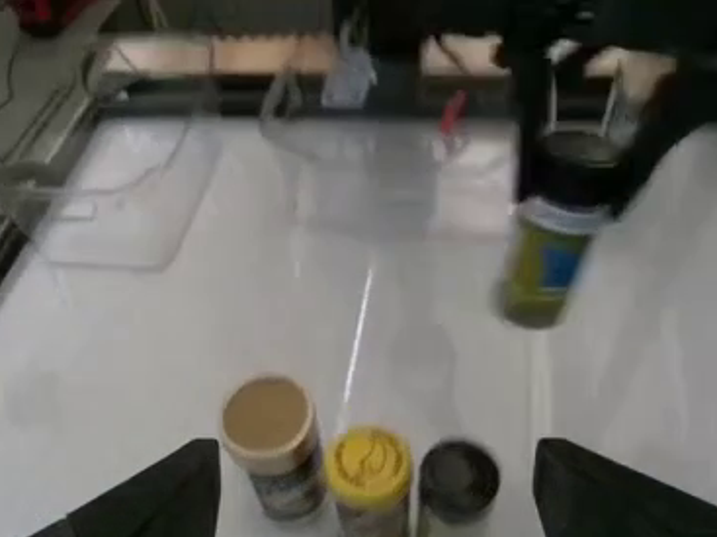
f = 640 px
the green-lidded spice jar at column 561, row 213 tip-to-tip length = 4.3 inches
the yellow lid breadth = 1.9 inches
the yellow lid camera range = 14.0 inches
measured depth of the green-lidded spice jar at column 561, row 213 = 12.6 inches
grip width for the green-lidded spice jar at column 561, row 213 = 1.5 inches
